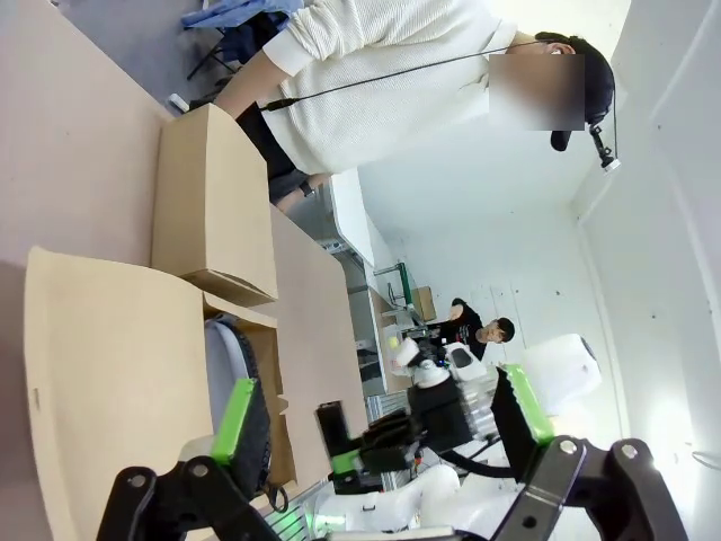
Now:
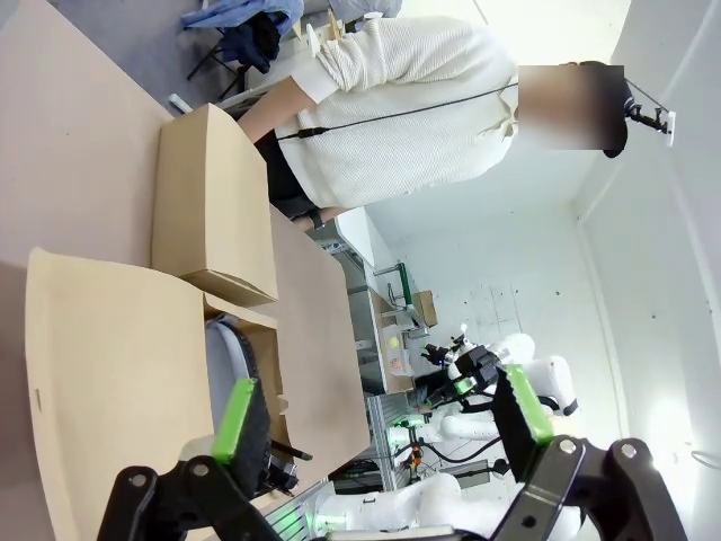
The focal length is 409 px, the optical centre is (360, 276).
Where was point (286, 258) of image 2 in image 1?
[286, 258]
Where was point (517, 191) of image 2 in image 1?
[517, 191]
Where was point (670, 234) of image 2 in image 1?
[670, 235]
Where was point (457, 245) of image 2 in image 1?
[458, 245]
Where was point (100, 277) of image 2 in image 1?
[100, 277]
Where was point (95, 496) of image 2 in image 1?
[94, 496]
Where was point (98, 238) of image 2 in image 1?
[98, 237]
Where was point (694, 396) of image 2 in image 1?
[694, 396]
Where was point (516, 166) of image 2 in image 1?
[516, 166]
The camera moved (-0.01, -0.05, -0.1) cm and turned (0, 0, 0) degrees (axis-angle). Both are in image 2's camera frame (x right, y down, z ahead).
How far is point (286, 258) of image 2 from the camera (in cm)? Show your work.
In image 1: (286, 258)
Lens distortion: small
Without the rotation = (286, 258) rotated by (0, 0, 0) degrees = (286, 258)
Disparity in x = 286 - 286 = 0 px, too small to triangulate
Estimated depth: about 89.4 cm
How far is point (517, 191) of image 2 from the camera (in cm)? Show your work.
In image 1: (517, 191)
Lens distortion: too large to triangulate
Estimated depth: about 354.1 cm
